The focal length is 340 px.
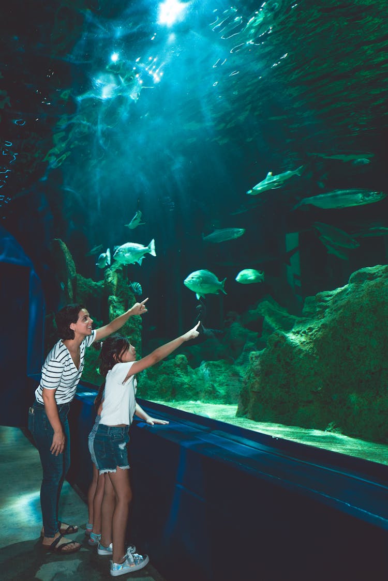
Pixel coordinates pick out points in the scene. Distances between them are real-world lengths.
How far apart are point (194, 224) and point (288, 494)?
13.8 meters

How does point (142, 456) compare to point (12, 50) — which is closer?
point (142, 456)

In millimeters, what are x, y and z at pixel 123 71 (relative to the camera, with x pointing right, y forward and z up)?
(-1338, 6406, 4181)

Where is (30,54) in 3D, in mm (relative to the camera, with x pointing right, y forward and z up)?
(-2351, 4836, 3409)

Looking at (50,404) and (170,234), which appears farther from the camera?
(170,234)

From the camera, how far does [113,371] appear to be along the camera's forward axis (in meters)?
2.38

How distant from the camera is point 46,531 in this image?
2645 mm

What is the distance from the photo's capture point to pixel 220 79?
23.9ft

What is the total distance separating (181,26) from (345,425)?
6.65 m

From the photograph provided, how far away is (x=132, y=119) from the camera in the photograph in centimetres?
820

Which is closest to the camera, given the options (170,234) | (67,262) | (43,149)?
(43,149)

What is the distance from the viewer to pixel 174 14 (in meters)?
5.40

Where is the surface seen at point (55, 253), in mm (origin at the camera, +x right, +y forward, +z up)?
(-4061, 9852, 1101)

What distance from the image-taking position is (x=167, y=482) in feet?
7.11

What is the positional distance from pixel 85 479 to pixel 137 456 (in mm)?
1466

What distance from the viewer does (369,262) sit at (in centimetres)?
1246

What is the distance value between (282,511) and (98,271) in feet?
42.7

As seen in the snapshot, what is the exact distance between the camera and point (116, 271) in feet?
30.9

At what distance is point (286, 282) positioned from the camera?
511 inches

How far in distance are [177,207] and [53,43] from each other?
8979 millimetres

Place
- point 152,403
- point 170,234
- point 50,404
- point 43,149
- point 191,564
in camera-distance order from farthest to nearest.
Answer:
point 170,234, point 43,149, point 152,403, point 50,404, point 191,564

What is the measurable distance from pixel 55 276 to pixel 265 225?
8539 millimetres

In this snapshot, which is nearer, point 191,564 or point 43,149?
point 191,564
